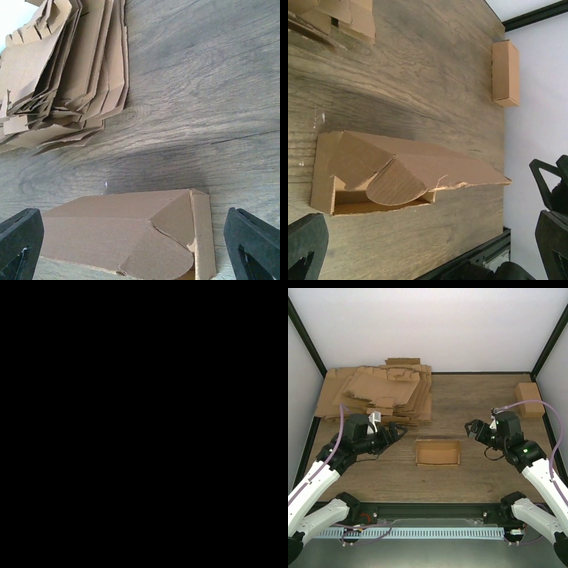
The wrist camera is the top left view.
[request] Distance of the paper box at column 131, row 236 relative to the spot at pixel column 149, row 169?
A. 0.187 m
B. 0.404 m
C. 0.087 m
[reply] A.
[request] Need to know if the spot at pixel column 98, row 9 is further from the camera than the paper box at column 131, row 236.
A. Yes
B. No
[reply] A.
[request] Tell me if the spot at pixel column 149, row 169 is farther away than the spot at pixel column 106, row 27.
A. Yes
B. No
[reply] B.
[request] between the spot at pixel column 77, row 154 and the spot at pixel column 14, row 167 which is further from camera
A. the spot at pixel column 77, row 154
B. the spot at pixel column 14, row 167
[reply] B.
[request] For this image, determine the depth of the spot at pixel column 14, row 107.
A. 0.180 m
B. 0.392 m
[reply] B.
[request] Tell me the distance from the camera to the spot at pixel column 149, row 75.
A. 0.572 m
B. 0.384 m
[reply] B.
